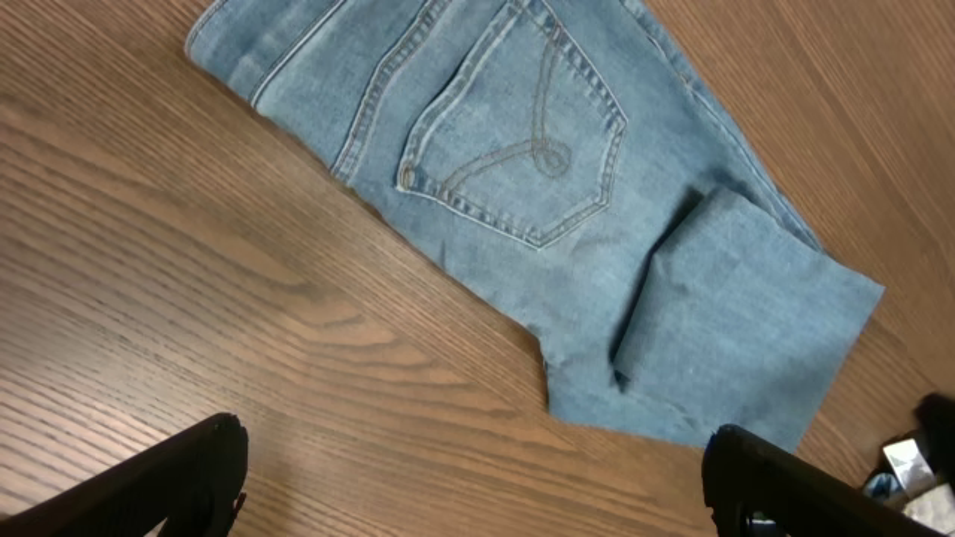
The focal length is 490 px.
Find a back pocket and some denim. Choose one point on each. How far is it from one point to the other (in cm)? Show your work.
Back pocket: at (509, 157), depth ≈ 32.2 cm
Denim: at (515, 120), depth ≈ 31.9 cm
Gap in the image plane ≈ 2.4 cm
Depth gap = 32.2 - 31.9 = 0.3 cm
Distance = sqrt(gap in the image plane^2 + depth gap^2) = sqrt(2.4^2 + 0.3^2) = 2.4 cm
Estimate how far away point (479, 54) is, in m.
0.303
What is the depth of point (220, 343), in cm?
28.6
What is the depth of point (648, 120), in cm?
35.3
